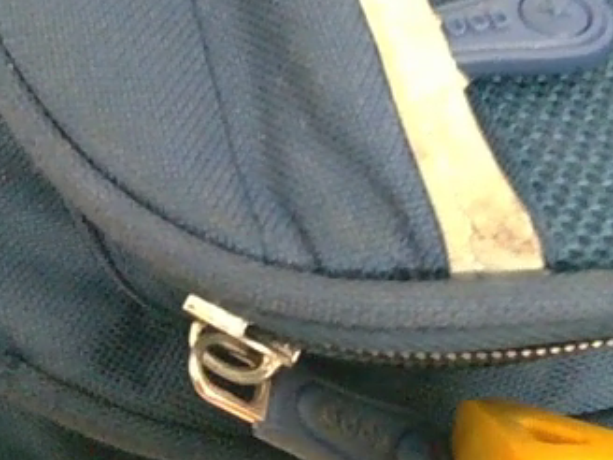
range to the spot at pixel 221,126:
8.0 cm
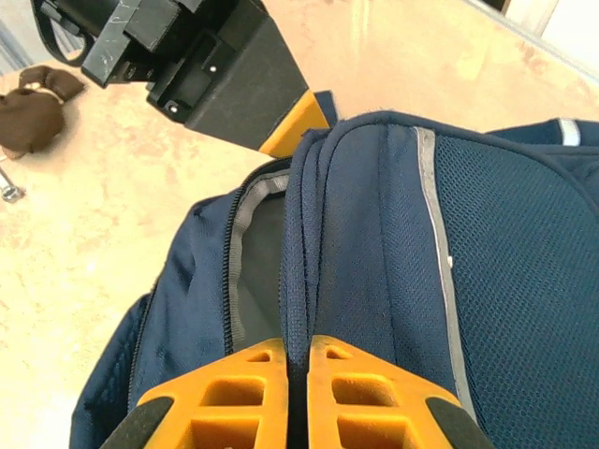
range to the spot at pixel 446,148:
16.6 cm
